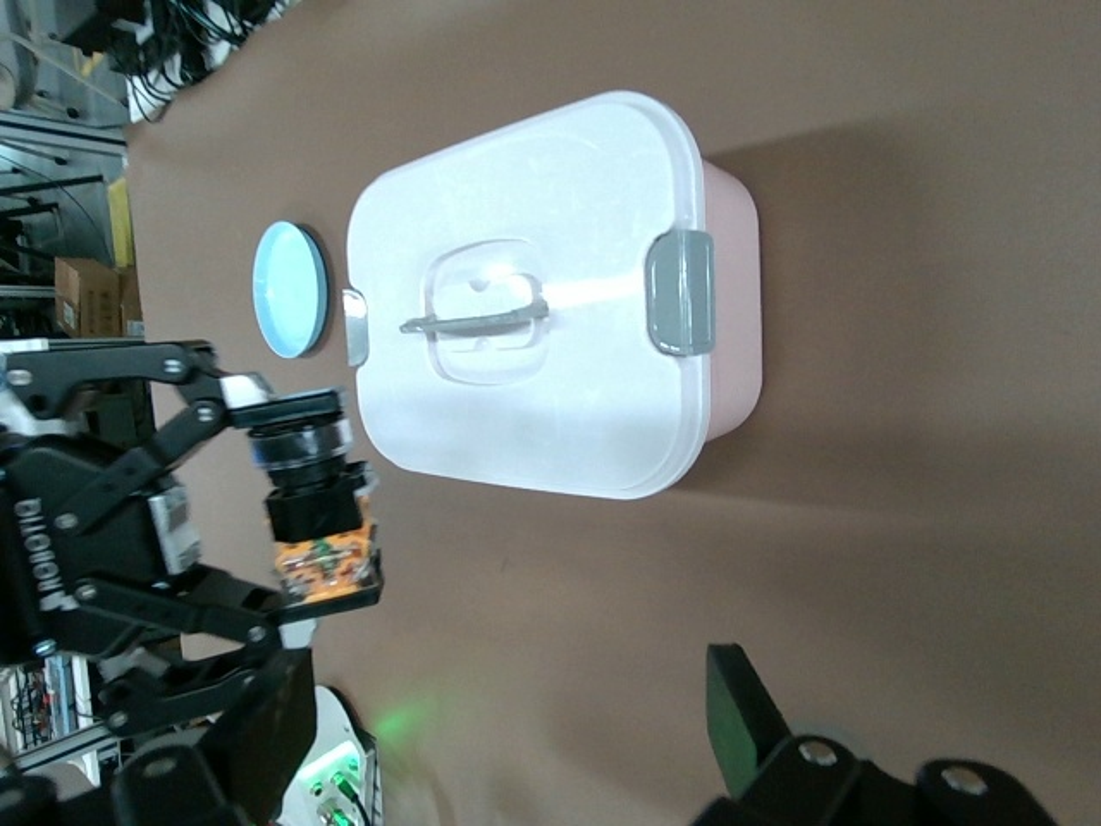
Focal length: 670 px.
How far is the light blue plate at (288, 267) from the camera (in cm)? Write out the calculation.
Real size ≈ 18.4 cm
Edge pixels: (290, 222), (290, 357)
Size in the image = 357 − 222 = 135 px
Depth = focal length × real size ÷ size in the image = 670 × 18.4 ÷ 135 = 91.3 cm
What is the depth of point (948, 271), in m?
0.406
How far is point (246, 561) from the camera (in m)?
1.145
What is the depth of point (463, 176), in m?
0.456
